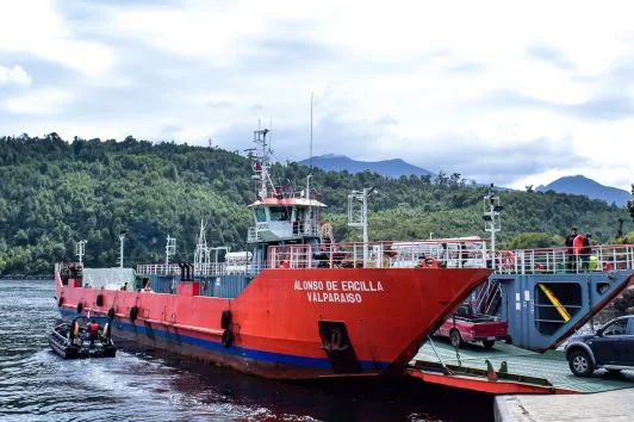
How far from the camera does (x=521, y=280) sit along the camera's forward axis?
25.0 m

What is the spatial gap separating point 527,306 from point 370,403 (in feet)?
23.8

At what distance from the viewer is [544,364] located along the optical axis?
1960 centimetres

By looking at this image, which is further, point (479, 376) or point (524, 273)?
point (524, 273)

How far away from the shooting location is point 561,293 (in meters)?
24.1

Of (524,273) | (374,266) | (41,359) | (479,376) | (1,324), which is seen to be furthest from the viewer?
(1,324)

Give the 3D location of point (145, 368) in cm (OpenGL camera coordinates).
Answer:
(-690, -638, -2978)

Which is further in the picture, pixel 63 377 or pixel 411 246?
pixel 63 377

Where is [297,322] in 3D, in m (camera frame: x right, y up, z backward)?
(-0.60, -3.49, -22.77)

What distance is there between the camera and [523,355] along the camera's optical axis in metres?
22.0

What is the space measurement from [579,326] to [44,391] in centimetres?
1805

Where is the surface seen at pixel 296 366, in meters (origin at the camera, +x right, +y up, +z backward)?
(-0.64, -4.93, -23.10)

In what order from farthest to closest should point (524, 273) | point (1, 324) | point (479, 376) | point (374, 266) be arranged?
point (1, 324), point (524, 273), point (374, 266), point (479, 376)

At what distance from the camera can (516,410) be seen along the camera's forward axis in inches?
507

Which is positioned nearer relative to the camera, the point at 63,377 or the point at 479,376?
the point at 479,376

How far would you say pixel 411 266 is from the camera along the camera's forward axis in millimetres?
20581

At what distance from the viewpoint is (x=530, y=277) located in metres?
24.6

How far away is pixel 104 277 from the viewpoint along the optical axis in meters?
53.0

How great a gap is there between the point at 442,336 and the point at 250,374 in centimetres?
687

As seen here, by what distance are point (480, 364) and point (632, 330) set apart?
4656 mm

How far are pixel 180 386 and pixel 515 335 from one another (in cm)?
1180

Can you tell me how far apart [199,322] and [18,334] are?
2273 cm

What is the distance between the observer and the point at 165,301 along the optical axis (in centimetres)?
3413
